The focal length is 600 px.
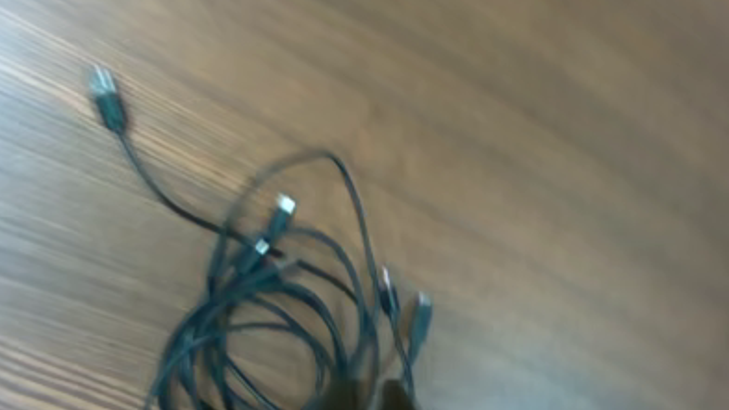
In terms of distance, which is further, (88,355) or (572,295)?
(572,295)

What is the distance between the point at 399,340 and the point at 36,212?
229mm

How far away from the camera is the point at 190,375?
34.8 cm

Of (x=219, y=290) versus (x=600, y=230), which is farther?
(x=600, y=230)

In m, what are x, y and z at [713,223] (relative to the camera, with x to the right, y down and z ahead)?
(0.301, 0.016, 0.510)

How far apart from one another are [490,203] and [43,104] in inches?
11.42

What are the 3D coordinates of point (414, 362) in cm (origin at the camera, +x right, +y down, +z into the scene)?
(3.3, 10.5, 40.0)

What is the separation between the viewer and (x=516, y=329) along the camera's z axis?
1.415 ft

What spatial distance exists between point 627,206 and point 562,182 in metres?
0.07

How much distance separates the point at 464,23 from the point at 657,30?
0.625ft

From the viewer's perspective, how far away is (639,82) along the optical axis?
1.611 ft

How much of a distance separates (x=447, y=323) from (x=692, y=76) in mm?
317

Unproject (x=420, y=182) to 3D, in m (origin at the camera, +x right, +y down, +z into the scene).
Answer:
(0.038, -0.015, 0.412)

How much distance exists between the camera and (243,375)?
0.36 m

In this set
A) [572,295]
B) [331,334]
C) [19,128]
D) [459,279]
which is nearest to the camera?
[19,128]

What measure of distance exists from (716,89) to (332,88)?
35.9 cm

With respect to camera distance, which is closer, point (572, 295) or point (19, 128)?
point (19, 128)

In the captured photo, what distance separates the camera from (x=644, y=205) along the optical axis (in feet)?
1.59

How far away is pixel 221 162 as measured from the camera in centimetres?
36.5

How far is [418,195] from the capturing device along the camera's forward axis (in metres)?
0.41

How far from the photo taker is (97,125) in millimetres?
341

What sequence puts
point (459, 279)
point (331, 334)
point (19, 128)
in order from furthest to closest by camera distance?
point (459, 279) → point (331, 334) → point (19, 128)

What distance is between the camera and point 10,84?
1.072 ft
